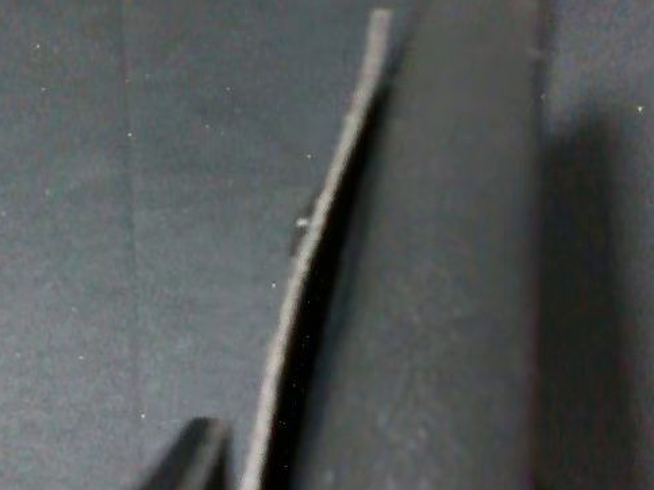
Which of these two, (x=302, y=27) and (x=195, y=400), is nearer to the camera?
(x=195, y=400)

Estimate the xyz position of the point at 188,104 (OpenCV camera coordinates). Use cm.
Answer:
(-4.2, -4.2, 24.6)

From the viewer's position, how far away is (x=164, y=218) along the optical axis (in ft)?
0.781

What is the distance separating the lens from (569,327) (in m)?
0.222

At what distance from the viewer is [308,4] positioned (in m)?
0.251

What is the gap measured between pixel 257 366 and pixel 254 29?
4.02 inches

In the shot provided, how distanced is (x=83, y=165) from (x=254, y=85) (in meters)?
0.057

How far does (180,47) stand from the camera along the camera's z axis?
0.824 ft

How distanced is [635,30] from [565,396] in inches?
4.15

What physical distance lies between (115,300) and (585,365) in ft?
0.426

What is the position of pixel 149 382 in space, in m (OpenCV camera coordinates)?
(-0.049, 0.038, 0.226)

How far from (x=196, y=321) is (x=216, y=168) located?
4.6 centimetres

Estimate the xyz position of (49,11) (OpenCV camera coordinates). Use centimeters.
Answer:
(-8.7, -7.3, 25.8)

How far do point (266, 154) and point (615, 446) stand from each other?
4.82 inches

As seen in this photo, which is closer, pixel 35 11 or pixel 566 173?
pixel 566 173

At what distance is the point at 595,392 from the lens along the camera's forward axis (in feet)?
0.712

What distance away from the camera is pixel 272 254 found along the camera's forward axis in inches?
9.16

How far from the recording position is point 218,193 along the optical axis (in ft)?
0.783

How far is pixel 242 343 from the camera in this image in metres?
0.227

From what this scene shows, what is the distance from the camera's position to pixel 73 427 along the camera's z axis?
8.86 inches

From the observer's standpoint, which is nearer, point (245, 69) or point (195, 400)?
point (195, 400)
